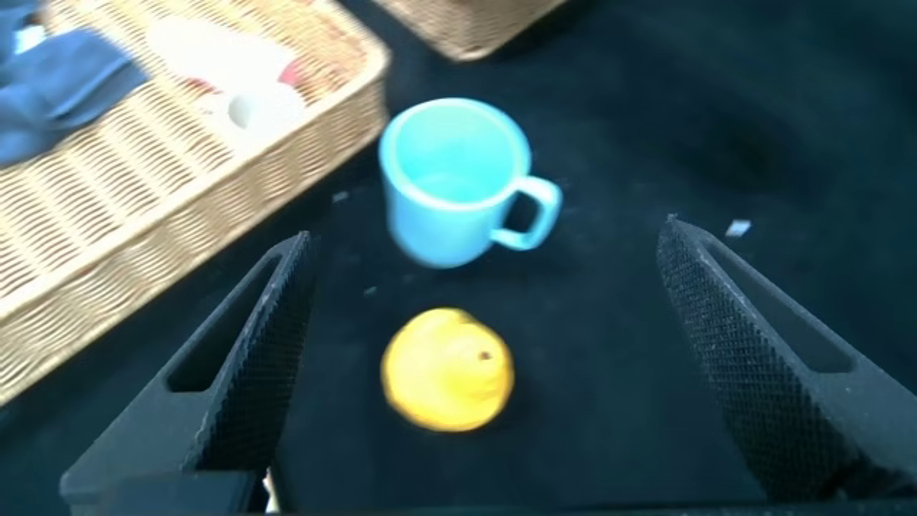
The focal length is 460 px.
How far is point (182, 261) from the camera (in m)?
0.30
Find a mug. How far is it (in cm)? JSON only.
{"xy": [453, 145], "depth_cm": 30.9}
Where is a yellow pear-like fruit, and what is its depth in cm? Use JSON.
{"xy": [447, 363], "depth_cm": 23.9}
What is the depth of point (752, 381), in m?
0.08
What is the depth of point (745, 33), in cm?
48.9
